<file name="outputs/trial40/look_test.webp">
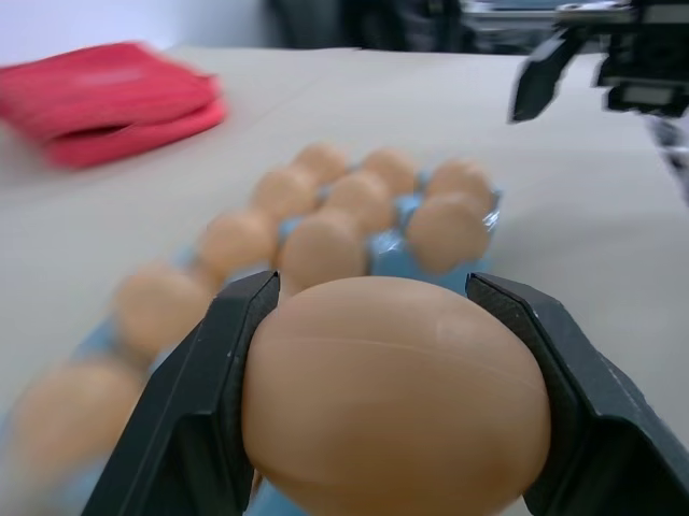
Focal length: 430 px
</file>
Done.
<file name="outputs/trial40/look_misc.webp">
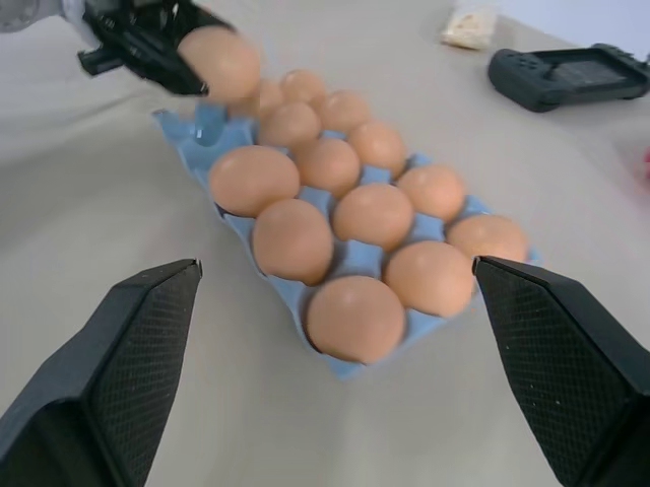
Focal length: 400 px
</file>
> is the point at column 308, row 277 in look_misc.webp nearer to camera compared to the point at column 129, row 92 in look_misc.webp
Yes
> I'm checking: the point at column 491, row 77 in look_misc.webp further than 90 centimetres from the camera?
No
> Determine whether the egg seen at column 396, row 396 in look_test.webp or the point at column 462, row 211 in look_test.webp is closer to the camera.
The egg seen at column 396, row 396 in look_test.webp
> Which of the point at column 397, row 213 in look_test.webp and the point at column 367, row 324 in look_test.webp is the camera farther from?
The point at column 397, row 213 in look_test.webp
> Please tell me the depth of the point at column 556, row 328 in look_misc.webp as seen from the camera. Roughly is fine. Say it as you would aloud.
Seven centimetres
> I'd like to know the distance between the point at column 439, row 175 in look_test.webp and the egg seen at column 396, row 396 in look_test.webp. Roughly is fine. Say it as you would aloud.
Twenty-one centimetres
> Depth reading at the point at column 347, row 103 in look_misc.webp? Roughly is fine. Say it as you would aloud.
Twenty-nine centimetres
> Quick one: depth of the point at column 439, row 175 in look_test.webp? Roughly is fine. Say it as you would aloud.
Twenty-five centimetres
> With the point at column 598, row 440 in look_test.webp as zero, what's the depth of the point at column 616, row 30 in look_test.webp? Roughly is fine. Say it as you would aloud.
Fourteen centimetres
